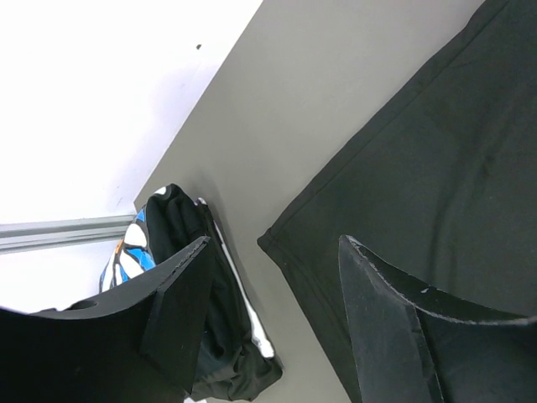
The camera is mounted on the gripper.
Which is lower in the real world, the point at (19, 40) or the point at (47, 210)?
The point at (47, 210)
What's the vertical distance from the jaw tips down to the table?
Around 13.5 centimetres
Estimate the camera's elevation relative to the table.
Around 24.6 centimetres
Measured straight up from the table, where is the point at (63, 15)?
Around 15.7 centimetres
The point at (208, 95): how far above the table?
Around 0.0 centimetres
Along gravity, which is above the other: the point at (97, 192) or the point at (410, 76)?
The point at (97, 192)
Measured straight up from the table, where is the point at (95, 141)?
Around 9.5 centimetres
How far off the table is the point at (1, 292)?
Around 17.3 centimetres
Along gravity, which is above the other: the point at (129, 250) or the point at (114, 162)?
The point at (129, 250)
